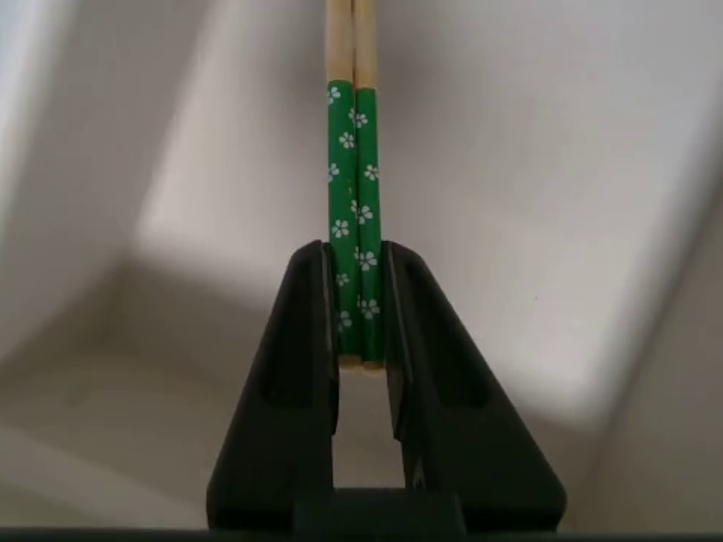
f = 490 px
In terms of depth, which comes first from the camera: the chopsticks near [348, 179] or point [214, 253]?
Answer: The chopsticks near [348, 179].
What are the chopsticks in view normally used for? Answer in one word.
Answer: Eating
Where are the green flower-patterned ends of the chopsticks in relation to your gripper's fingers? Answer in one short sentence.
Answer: They are between your gripper's two fingers.
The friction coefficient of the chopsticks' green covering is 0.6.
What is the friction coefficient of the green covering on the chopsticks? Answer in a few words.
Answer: It is 0.6.
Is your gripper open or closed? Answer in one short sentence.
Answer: It is closed on the chopsticks.
